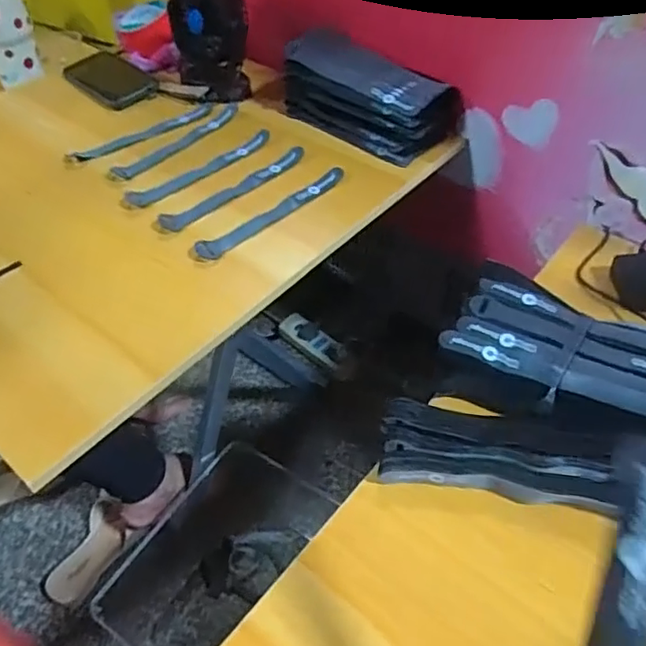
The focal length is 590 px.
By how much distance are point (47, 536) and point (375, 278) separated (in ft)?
2.491

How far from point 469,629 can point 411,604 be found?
0.128 ft

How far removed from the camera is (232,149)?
76.8cm

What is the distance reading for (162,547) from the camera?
2.959 feet

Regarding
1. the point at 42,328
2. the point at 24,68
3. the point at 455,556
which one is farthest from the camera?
the point at 24,68

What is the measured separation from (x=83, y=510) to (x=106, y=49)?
2.700 feet

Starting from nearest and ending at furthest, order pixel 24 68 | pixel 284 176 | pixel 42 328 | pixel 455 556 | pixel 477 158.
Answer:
pixel 455 556 → pixel 42 328 → pixel 284 176 → pixel 477 158 → pixel 24 68

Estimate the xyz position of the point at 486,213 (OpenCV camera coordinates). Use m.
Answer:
(0.227, -0.153, 0.820)

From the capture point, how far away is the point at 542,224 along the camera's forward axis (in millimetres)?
765

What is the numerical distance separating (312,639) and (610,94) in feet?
2.012

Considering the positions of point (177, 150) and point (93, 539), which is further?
point (93, 539)

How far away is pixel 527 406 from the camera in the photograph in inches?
18.34

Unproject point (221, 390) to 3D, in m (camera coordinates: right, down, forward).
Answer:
(-0.141, 0.094, 0.824)

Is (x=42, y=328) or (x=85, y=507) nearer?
(x=42, y=328)

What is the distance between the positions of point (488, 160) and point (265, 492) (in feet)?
2.173

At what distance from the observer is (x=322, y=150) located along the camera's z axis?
0.750m

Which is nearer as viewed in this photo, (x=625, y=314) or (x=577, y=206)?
(x=625, y=314)

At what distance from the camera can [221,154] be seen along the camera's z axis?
2.491ft

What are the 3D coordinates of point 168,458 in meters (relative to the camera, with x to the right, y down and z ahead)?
(-0.242, 0.213, 0.926)

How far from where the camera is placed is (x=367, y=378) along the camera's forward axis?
49.38 inches

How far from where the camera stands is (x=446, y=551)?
0.417m

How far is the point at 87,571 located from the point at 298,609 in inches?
24.99

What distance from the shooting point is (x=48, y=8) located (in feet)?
4.946
